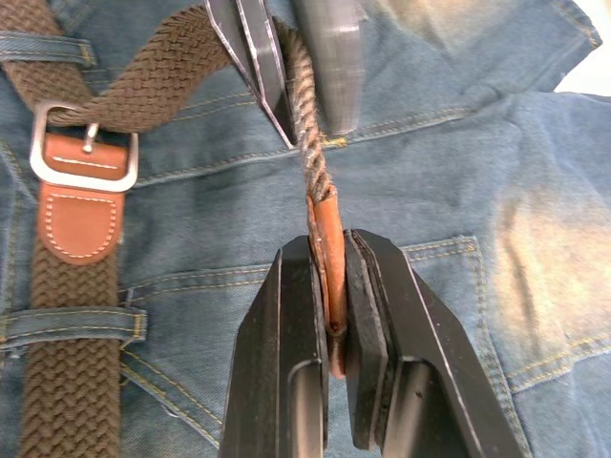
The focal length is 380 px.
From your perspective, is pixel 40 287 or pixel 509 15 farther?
pixel 509 15

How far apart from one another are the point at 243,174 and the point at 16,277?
4.33 inches

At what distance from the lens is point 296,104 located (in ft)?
0.272

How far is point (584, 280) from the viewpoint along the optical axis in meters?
0.260

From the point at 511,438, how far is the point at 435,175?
0.198 meters

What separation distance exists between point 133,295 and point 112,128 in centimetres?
7.6

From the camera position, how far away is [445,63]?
284 mm

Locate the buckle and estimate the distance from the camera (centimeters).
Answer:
(80, 143), 16.7 centimeters

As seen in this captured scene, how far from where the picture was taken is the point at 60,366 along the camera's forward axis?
138 millimetres

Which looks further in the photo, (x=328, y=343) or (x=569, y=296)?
(x=569, y=296)

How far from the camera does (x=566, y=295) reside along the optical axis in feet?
0.822

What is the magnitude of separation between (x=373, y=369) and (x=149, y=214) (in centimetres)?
15.4

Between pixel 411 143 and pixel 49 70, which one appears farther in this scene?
pixel 411 143

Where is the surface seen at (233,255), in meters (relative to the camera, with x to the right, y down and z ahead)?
(-0.036, 0.015, 0.191)

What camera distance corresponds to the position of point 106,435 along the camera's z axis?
0.137m

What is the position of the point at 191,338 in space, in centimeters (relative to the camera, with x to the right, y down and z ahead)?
(-5.2, 5.1, 17.2)

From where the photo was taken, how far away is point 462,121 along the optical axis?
25.2 cm

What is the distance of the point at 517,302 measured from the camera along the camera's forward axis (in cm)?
23.5
